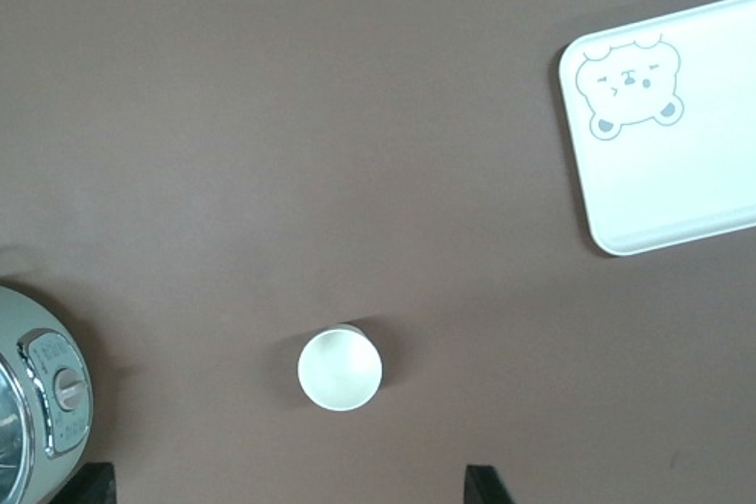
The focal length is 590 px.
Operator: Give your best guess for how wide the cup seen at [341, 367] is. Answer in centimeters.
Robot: The cup seen at [341, 367] is roughly 7.6 cm across.
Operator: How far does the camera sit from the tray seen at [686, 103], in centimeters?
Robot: From where the picture was taken, the tray seen at [686, 103] is about 58.4 cm away.
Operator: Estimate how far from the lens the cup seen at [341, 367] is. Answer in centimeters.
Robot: The cup seen at [341, 367] appears at a camera distance of 54.7 cm.
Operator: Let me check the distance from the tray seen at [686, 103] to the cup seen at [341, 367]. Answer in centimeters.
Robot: The tray seen at [686, 103] and the cup seen at [341, 367] are 43.1 cm apart.
